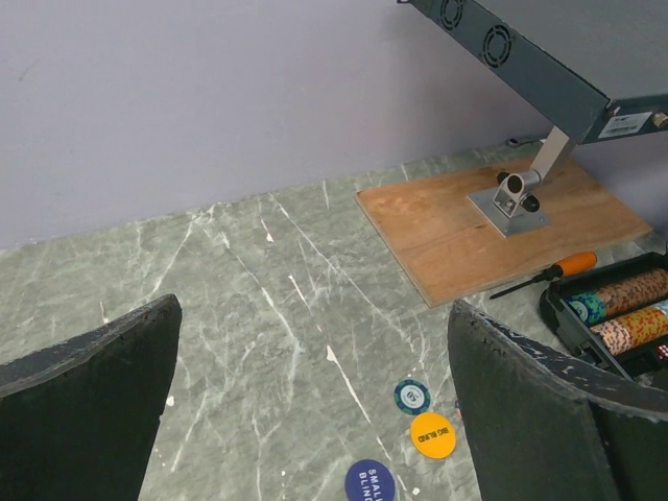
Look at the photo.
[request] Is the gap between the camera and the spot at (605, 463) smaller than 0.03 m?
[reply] no
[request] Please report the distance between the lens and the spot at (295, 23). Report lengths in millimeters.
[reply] approximately 524 mm
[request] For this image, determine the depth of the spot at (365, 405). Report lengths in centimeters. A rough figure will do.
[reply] approximately 48 cm
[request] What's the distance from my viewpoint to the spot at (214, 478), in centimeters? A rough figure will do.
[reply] approximately 41 cm
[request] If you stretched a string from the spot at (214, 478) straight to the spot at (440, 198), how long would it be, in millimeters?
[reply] approximately 506 mm
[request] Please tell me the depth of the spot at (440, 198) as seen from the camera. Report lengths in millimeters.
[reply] approximately 716 mm
